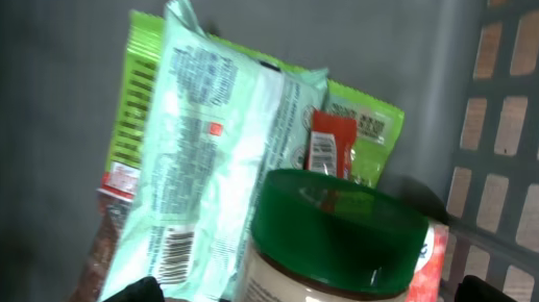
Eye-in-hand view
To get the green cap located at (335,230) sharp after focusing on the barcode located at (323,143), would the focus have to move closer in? Yes.
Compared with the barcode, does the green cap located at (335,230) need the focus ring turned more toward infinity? No.
